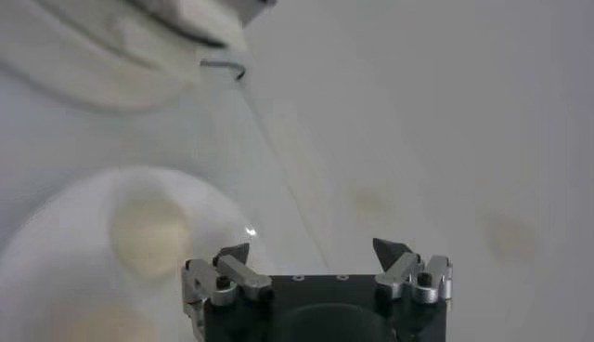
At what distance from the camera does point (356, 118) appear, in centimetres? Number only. 56.3
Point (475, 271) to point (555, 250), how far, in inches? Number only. 4.5
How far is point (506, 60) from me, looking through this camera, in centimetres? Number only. 46.3
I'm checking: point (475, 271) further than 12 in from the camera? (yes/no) yes
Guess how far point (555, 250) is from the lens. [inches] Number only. 18.0
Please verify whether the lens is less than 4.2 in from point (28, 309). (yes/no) no
